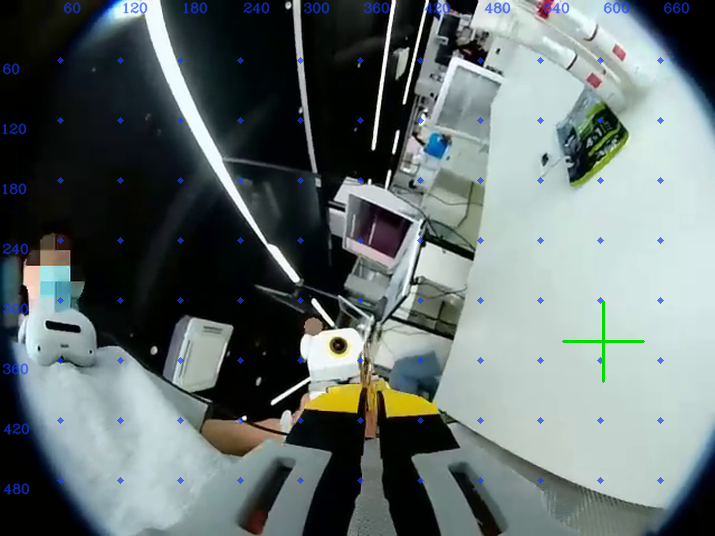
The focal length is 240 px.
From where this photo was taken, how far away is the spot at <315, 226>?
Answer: ~0.78 metres
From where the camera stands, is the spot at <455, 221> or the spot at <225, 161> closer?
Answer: the spot at <225, 161>
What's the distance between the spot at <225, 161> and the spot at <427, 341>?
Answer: ~1.63 metres
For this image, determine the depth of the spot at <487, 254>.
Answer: ~0.43 metres
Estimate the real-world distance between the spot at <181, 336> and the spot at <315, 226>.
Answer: ~2.32 metres
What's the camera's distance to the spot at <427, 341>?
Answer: ~1.67 metres
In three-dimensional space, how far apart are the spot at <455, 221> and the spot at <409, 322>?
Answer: ~2.57 metres
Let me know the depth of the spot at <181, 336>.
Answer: ~1.89 metres
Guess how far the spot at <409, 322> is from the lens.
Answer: ~1.56 metres
